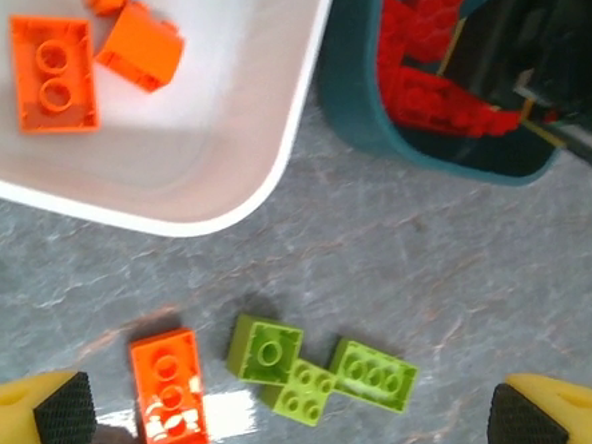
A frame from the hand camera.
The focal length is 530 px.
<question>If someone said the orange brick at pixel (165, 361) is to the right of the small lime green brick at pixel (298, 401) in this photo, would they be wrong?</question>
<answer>yes</answer>
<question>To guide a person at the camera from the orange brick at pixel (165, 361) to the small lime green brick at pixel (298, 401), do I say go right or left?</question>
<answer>right</answer>
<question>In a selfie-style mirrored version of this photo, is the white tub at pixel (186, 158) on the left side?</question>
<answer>no</answer>
